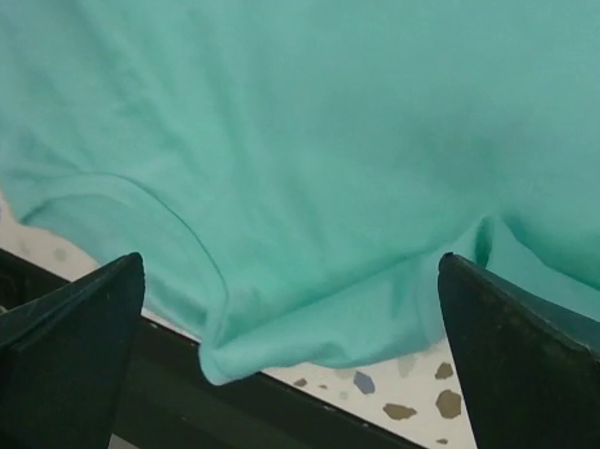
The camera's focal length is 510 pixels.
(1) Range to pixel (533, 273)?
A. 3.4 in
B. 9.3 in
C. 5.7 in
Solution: B. 9.3 in
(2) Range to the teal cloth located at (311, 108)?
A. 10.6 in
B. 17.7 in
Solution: A. 10.6 in
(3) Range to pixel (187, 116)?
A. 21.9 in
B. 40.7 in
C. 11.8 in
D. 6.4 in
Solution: C. 11.8 in
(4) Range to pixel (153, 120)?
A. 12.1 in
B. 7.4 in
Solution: A. 12.1 in
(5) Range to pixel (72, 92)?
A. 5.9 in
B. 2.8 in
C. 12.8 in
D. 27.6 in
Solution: C. 12.8 in
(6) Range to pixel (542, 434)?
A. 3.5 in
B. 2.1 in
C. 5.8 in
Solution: A. 3.5 in
